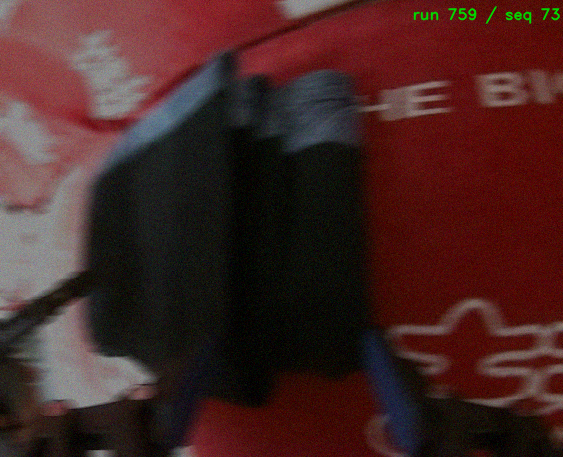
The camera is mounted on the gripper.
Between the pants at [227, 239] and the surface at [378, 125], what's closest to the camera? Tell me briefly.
Going with the pants at [227, 239].
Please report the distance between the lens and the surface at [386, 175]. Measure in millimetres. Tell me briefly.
162 millimetres or so.
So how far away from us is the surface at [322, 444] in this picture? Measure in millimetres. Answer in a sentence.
It's roughly 151 millimetres from the lens.
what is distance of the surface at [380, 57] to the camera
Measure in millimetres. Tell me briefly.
181 millimetres or so.
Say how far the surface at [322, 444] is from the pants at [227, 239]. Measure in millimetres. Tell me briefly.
About 136 millimetres apart.
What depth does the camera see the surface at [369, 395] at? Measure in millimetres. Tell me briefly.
Maybe 140 millimetres.
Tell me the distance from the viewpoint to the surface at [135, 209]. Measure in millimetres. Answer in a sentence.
It's 197 millimetres away.
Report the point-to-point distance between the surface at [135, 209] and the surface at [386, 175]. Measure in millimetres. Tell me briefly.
165 millimetres
